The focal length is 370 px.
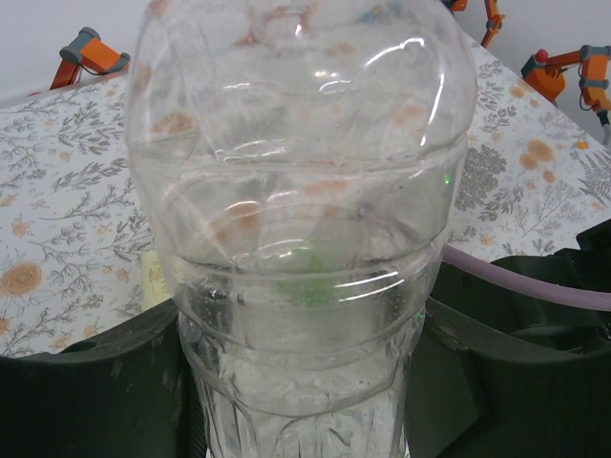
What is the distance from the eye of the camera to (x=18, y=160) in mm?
492

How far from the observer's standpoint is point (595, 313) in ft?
0.590

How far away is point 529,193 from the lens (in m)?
0.575

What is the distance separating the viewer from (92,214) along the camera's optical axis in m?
0.467

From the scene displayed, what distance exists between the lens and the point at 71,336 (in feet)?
1.294

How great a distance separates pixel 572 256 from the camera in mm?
204

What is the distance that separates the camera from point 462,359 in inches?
2.71

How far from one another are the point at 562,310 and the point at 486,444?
13.9 centimetres

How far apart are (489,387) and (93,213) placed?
1.657 ft

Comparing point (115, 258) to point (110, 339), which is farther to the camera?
point (115, 258)

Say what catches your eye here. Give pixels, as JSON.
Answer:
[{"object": "plain clear bottle", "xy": [305, 219]}]

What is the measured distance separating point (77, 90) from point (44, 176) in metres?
0.168

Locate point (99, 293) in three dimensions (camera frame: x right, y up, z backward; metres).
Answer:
(-0.229, -0.072, -0.420)

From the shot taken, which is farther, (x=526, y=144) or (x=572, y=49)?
(x=572, y=49)

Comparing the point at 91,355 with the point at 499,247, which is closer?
the point at 91,355

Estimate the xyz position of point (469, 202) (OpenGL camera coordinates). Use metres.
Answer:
(0.247, 0.040, -0.550)

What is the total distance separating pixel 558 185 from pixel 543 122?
14.3 cm

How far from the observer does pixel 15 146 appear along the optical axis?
1.650 feet
